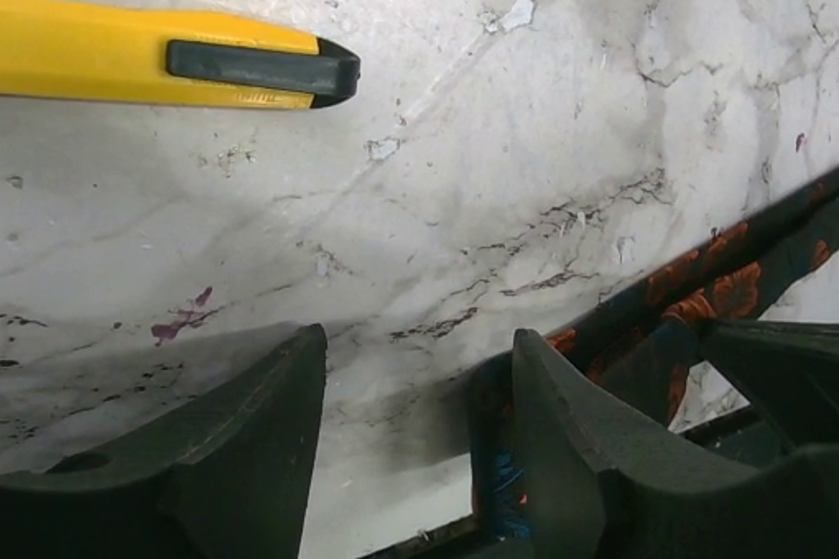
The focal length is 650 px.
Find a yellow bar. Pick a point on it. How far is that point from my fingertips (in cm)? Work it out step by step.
Where the fingertips would meet: at (416, 341), depth ≈ 14.9 cm
Yellow bar: at (114, 53), depth ≈ 10.1 cm
Ahead = object depth - fingertip depth = 10.1 - 14.9 = -4.8 cm
Right of the fingertips ≈ -4.6 cm
Down from the fingertips ≈ -5.2 cm
Total distance = √(ahead² + right² + down²) = √((-4.8)² + (-4.6)² + (-5.2)²) = 8.4 cm
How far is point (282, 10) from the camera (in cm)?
12.8
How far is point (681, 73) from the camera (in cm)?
22.6
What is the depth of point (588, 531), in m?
0.068
